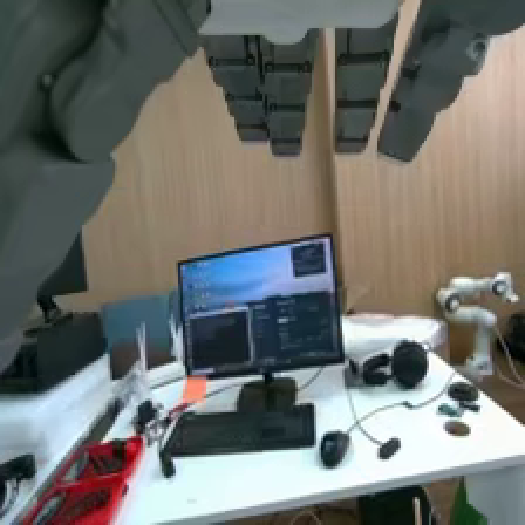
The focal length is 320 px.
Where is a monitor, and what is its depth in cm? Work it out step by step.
Position in the image: (263, 315)
Opposite edges: (181, 316), (339, 299)
Span in the image = √((339 - 181)² + (316 - 299)²) = 159 px
Physical span ≈ 54.1 cm
Depth = focal length · physical span / span in the image = 320 · 54.1 / 159 = 108.9 cm
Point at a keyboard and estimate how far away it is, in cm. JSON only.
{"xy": [240, 430], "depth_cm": 94.2}
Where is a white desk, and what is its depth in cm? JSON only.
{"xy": [493, 437], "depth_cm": 78.0}
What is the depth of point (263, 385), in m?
1.157
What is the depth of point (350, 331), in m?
1.122
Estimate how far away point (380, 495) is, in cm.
103.5
